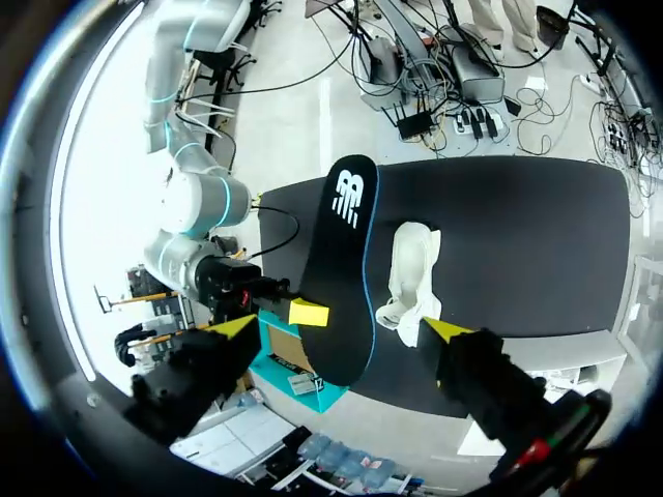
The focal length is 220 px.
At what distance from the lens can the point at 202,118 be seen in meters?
2.485

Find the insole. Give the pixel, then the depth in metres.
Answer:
(348,249), 0.214 metres

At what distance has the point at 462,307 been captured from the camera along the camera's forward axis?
421 millimetres

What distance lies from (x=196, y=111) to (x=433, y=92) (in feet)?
10.223

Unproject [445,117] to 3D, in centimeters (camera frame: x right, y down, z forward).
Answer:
(58.4, -67.3, 91.6)

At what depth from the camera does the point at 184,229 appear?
0.296 meters

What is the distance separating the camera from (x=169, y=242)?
0.280m

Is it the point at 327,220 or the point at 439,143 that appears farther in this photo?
the point at 439,143

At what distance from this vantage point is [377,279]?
0.544 m

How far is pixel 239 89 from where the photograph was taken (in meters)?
2.261

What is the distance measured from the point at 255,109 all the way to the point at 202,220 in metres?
2.418

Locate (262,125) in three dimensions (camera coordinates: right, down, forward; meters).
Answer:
(-0.781, -1.247, 1.976)

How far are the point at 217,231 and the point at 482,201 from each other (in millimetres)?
3057

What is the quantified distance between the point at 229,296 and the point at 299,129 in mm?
1789

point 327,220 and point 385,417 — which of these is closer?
point 327,220

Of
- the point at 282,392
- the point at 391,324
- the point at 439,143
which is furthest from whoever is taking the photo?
the point at 282,392

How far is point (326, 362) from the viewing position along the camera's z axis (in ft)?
0.755

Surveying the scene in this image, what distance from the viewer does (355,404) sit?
1599mm
